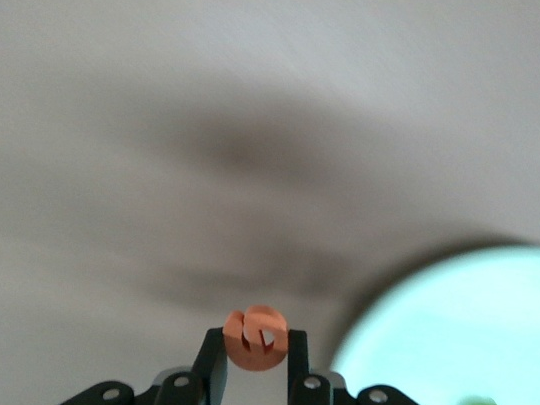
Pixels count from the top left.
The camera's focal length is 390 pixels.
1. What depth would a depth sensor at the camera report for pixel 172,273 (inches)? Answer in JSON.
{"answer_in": 9.2}
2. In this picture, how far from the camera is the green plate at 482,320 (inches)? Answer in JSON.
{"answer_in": 9.0}
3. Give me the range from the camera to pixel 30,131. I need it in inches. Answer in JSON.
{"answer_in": 8.4}
